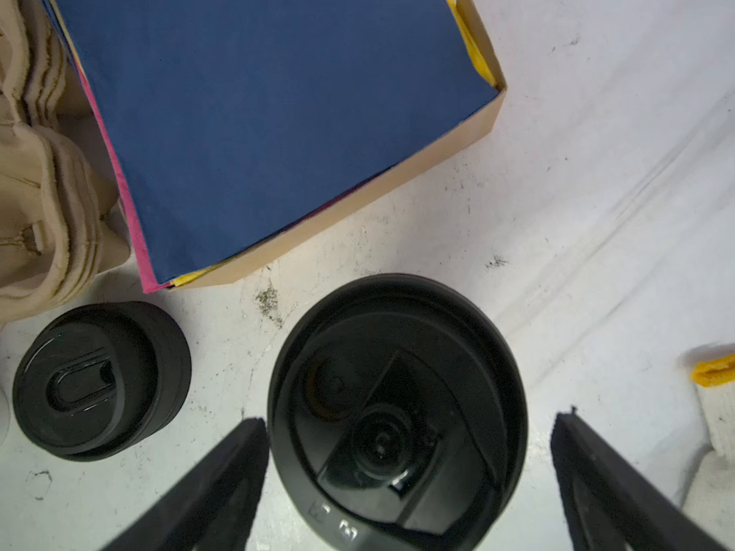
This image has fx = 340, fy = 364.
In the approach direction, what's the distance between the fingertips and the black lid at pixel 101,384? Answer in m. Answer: 0.083 meters
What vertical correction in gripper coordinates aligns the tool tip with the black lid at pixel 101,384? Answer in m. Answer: down 0.075 meters
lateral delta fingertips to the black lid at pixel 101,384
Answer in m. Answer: left 0.185 meters
